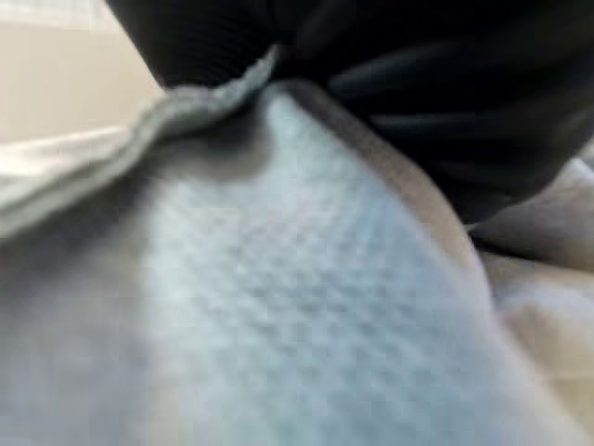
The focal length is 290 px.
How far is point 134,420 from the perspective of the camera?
0.130 ft

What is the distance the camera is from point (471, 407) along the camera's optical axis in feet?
0.137

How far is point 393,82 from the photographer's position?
5.0 centimetres

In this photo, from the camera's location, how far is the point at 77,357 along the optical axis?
4.3 cm

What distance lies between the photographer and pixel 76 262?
5.1cm

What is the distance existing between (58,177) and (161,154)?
0.019 meters

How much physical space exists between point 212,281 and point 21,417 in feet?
0.096

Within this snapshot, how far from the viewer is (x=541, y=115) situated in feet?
0.147

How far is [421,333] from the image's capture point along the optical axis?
0.051m

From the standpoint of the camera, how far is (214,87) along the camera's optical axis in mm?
77

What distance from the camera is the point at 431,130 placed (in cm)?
5.4

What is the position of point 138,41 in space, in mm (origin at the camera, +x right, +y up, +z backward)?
(-36, 43, -63)

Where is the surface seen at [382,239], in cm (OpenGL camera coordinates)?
(1.4, 0.0, -5.3)

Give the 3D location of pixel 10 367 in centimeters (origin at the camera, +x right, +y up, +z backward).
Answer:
(-4.1, -1.8, -4.0)

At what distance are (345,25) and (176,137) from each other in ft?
0.130
